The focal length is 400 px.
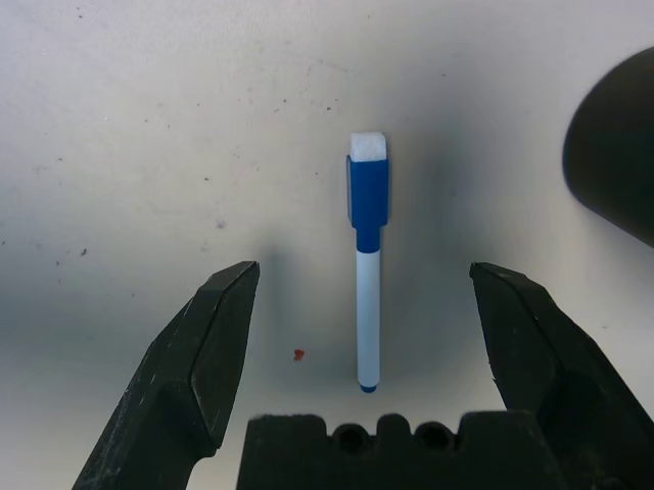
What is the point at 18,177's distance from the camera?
12.5 centimetres

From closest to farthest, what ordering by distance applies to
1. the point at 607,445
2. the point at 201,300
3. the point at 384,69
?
the point at 607,445 → the point at 201,300 → the point at 384,69

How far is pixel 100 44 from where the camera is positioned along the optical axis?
0.367ft

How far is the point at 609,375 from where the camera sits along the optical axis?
0.245 ft

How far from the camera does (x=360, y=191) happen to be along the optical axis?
130 mm

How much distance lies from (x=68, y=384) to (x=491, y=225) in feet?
0.590

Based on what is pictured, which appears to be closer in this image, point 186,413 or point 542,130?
point 186,413

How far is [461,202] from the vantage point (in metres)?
0.144

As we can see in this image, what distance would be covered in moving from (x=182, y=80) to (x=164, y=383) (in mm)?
87

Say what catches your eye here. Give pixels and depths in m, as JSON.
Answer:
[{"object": "blue-capped white pen", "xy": [367, 271], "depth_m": 0.147}]

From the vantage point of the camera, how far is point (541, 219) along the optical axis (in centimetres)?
15.0

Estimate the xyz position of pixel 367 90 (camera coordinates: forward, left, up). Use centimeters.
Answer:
(12.4, -1.3, 4.7)

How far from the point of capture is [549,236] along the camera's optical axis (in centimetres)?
15.3

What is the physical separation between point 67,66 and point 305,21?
69mm

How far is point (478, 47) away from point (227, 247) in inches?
4.09

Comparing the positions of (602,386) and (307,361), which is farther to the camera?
(307,361)

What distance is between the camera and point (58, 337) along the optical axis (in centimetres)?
15.3

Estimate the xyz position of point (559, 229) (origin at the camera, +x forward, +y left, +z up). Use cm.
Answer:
(15.2, -9.0, 0.6)
